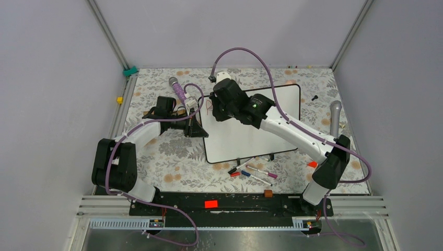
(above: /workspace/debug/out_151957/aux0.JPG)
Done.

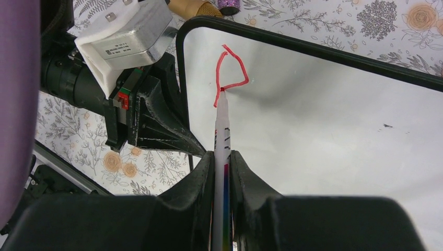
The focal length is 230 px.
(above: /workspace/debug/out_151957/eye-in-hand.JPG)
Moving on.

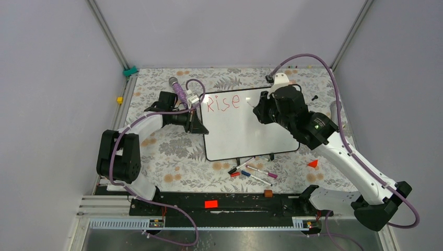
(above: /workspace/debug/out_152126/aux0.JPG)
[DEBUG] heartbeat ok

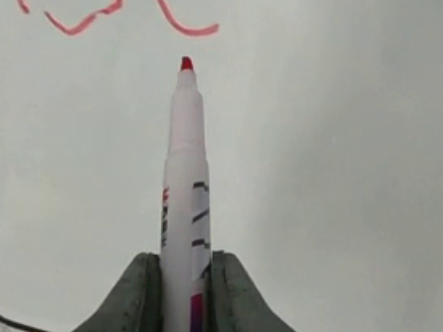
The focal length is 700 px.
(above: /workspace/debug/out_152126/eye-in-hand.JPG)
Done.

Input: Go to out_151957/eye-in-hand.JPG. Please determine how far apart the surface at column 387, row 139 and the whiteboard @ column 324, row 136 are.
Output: About 40 mm
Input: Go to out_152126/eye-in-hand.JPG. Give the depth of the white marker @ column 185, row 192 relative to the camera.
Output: About 141 mm
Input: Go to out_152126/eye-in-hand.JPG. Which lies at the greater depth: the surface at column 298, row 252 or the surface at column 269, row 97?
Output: The surface at column 298, row 252
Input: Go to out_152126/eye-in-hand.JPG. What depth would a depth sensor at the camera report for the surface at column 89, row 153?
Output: About 324 mm
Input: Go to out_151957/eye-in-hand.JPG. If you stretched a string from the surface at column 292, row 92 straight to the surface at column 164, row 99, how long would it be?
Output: About 114 mm
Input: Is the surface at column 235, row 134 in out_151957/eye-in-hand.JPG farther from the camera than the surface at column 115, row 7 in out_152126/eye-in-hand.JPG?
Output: No
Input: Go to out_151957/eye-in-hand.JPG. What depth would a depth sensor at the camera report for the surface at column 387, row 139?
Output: About 157 mm
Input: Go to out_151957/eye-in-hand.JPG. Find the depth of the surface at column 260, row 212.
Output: About 41 mm
